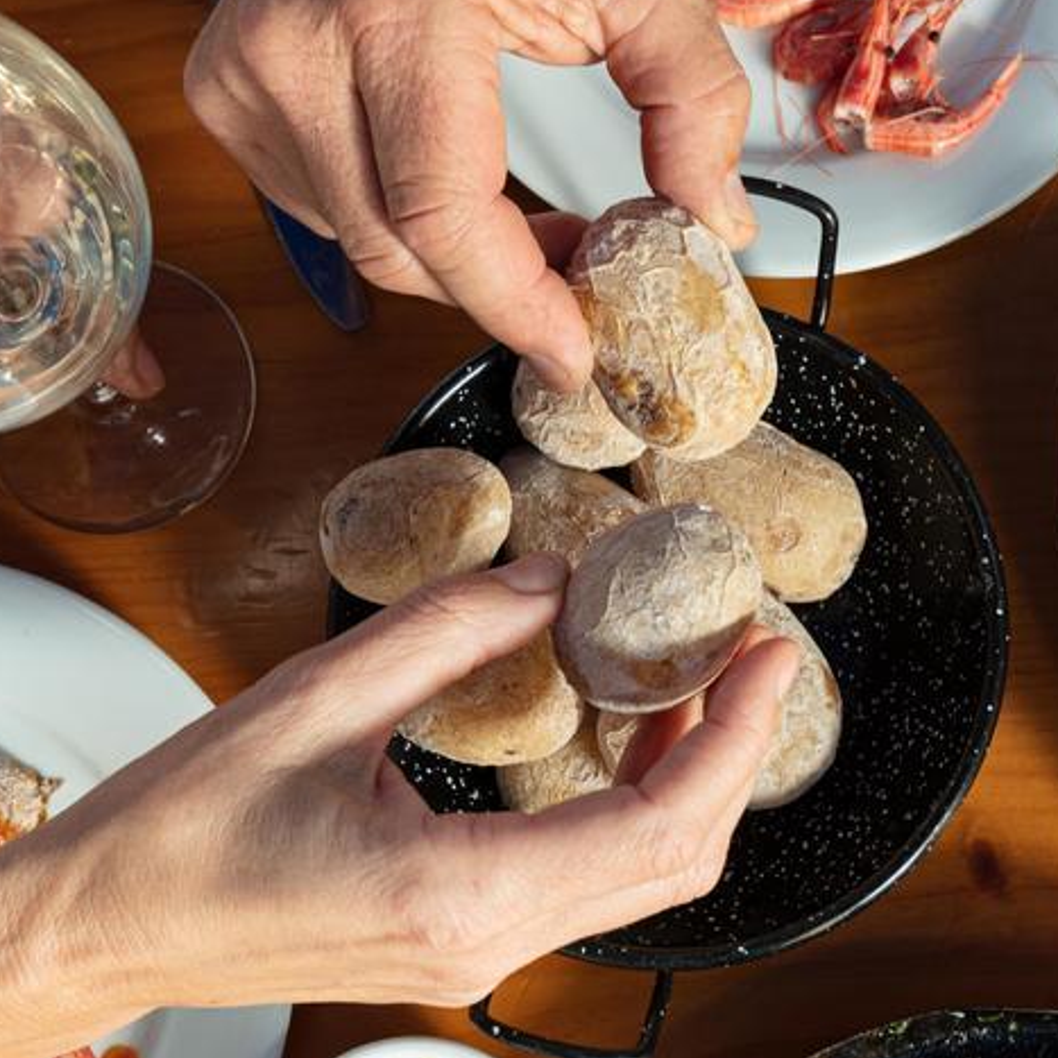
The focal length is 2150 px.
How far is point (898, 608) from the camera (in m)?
0.598
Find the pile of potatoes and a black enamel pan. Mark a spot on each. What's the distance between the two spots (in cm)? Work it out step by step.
Pile of potatoes: pixel (621, 542), depth ~ 50.4 cm
Black enamel pan: pixel (868, 637), depth ~ 60.4 cm
Gap across the image ~ 6.8 cm
Depth gap = 60.4 - 50.4 = 10.0 cm
Total distance = sqrt(gap across the image**2 + depth gap**2) = sqrt(6.8**2 + 10.0**2) = 12.1 cm
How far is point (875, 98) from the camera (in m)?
0.605
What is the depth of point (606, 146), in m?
0.604
